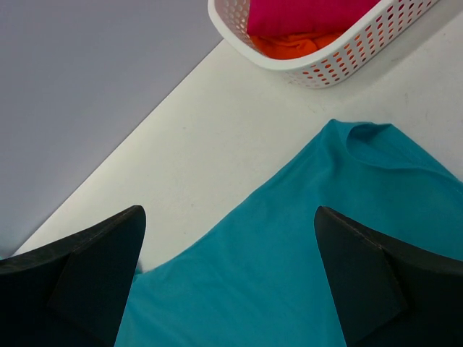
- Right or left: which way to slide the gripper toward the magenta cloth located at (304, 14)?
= right
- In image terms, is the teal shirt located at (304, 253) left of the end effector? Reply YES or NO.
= NO
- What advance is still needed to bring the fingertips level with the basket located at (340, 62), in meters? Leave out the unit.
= 0.188
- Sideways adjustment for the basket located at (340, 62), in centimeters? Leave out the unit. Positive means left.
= -11.5
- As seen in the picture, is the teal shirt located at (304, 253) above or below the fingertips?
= below
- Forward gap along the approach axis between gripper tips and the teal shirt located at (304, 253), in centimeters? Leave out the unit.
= 4.4
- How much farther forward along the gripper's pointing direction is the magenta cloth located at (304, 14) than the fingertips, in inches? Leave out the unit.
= 10.5
